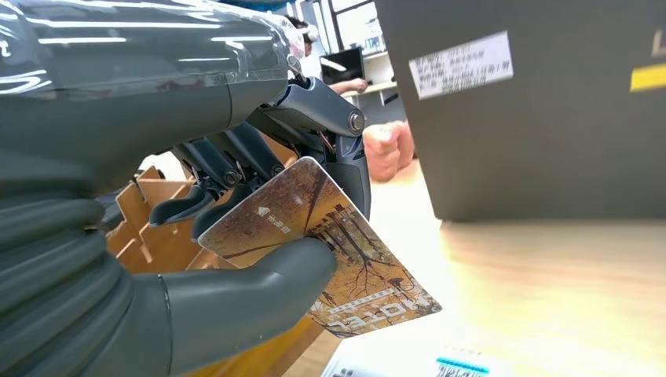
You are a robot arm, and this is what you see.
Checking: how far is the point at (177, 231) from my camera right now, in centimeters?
Close to 24.7 cm.
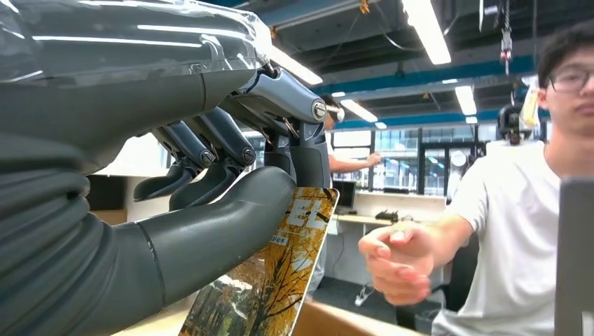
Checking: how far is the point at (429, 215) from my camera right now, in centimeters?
Close to 267.9 cm.
